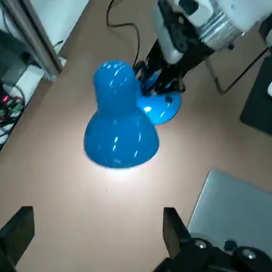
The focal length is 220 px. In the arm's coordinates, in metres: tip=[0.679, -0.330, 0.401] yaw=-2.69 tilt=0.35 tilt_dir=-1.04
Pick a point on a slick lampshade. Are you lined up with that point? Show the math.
Slick lampshade: pixel (121, 127)
Going straight down, the gripper lands at: (115, 194)
Gap right in the image ≈ 0.015 m
Gap up in the image ≈ 0.093 m
Image right, in the arm's axes = (cos(yaw), sin(yaw)) = (cos(-2.69), sin(-2.69)) = (-0.900, -0.436)
Image up, in the arm's axes = (-sin(yaw), cos(yaw)) = (0.436, -0.900)
Move = gap right * image right + gap up * image up = 0.015 * (-0.900, -0.436) + 0.093 * (0.436, -0.900) = (0.027, -0.090) m
New position = tip + move = (0.679, -0.330) + (0.027, -0.090) = (0.706, -0.420) m
Length of the move = sqrt(0.027^2 + (-0.090)^2) = 0.094 m
Lined up (within 0.02 m)? 0.094 >= 0.02, so no
